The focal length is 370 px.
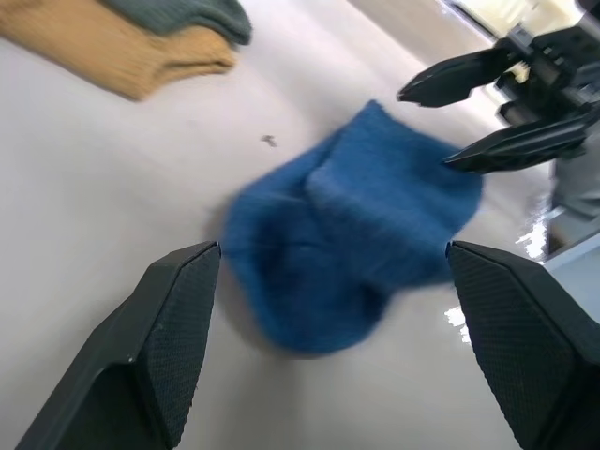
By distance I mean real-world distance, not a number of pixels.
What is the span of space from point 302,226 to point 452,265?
70 millimetres

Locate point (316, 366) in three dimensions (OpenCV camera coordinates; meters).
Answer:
(0.006, 0.049, 0.130)

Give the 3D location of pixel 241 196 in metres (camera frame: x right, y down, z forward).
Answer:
(-0.024, -0.013, 0.153)

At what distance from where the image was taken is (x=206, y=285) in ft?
0.300

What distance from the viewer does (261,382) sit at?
117mm

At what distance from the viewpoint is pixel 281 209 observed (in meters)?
0.157

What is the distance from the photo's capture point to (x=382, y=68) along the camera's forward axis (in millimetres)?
312

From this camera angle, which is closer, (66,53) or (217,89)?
(66,53)

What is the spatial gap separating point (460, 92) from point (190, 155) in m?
0.176

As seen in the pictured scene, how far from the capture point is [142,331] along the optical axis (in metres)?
0.061

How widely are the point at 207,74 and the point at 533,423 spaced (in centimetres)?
20.4

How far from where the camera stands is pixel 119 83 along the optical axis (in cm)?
16.3

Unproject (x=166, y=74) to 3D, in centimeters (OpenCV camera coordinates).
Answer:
(-6.6, -7.5, 18.1)

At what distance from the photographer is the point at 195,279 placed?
0.083 m

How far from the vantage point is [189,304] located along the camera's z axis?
0.078 metres

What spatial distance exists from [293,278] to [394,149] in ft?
0.399

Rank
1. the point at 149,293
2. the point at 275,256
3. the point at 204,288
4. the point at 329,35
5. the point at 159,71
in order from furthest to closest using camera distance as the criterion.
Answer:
the point at 329,35, the point at 159,71, the point at 275,256, the point at 204,288, the point at 149,293

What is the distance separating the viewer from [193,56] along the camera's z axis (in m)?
0.195

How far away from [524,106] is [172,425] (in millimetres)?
245

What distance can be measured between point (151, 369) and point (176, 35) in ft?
0.630

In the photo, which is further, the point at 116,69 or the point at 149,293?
the point at 116,69

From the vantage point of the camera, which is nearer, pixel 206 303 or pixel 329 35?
pixel 206 303

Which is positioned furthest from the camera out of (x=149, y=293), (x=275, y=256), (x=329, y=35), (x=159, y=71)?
(x=329, y=35)
